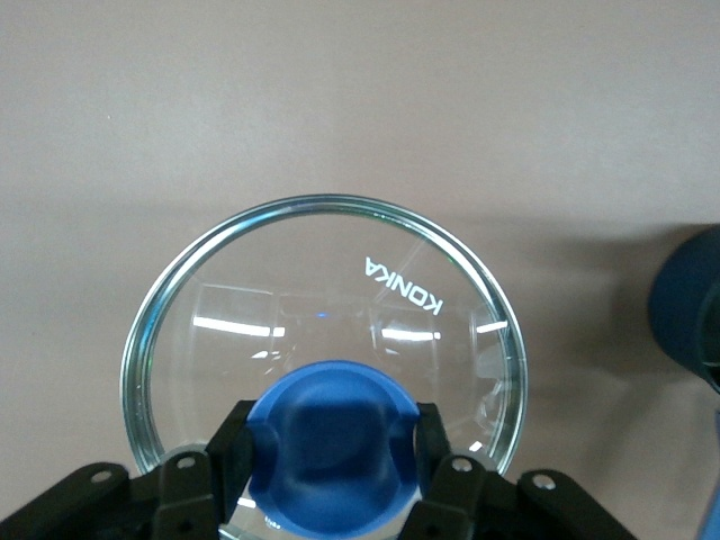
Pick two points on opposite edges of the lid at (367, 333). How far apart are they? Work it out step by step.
True size ≈ 16.2 cm
Endpoints: (129, 333), (519, 333)
Size in pixels = 519 - 129 = 390 px
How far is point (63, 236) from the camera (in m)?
0.453
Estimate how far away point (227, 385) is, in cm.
43.2
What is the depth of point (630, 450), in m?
0.477
